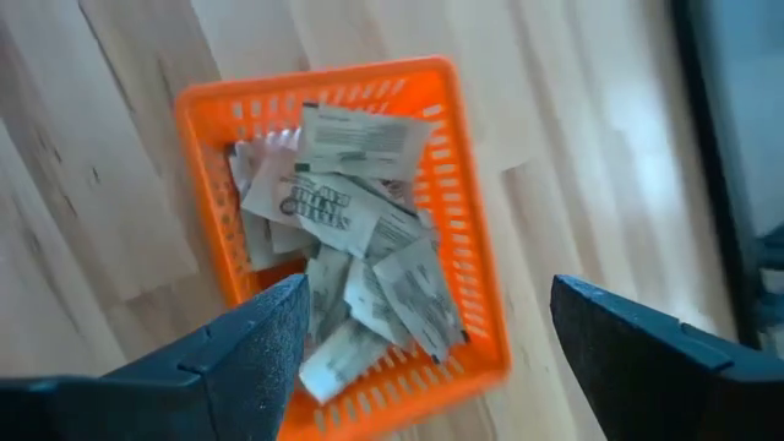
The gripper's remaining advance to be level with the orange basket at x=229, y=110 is 2.6 in.
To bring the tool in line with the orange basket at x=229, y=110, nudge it left.
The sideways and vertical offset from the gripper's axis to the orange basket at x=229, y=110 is 3.0 in to the left and 1.6 in up.
